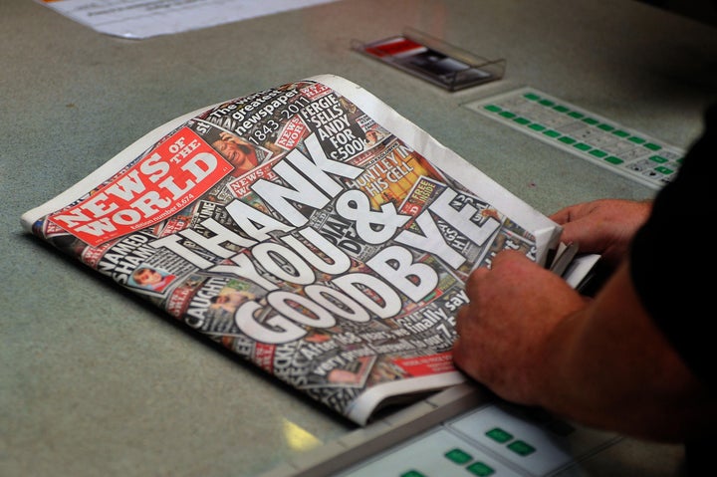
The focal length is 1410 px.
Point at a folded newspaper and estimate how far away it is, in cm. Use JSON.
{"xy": [301, 238], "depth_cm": 117.5}
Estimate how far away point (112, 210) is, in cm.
119.3
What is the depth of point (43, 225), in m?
1.168
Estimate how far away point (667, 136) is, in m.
1.610
